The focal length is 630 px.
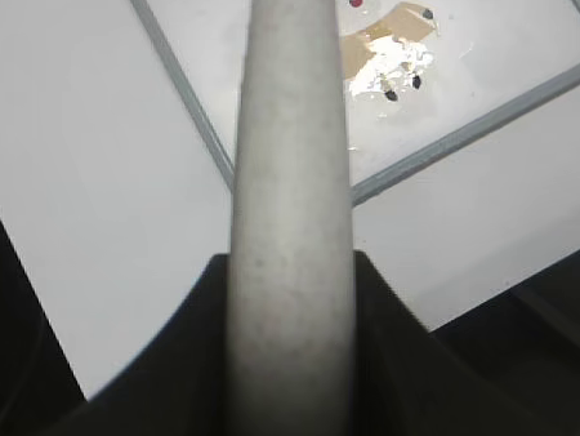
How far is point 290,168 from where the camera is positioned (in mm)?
92

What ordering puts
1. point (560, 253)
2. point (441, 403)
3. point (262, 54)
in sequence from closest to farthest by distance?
point (441, 403)
point (262, 54)
point (560, 253)

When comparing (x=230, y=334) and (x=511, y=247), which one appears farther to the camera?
(x=511, y=247)

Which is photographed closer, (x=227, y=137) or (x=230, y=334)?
(x=230, y=334)

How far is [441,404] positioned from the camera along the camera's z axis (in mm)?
73

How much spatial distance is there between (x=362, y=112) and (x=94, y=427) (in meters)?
0.303

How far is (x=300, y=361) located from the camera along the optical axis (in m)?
0.086

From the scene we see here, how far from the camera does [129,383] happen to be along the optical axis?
0.078m

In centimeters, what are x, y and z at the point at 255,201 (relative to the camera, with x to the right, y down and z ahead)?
(-0.5, -0.2, 9.2)

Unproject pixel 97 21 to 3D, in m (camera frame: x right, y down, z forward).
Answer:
(-0.116, -0.119, 0.377)

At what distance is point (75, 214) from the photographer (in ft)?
1.239

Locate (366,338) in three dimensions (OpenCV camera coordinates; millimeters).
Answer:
(11, 17, 90)

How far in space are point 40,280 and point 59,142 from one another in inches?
3.23

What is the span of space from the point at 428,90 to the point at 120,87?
0.181 meters

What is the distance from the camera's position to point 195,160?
14.55 inches

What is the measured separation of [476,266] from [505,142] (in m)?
0.071

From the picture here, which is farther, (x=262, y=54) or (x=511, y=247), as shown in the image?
(x=511, y=247)

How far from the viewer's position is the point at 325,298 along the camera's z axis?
0.292ft

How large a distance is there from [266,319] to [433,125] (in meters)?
0.284

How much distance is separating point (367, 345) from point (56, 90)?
342 mm

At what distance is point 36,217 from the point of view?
380mm

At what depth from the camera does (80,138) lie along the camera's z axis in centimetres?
37.8

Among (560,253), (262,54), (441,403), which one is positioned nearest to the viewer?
(441,403)
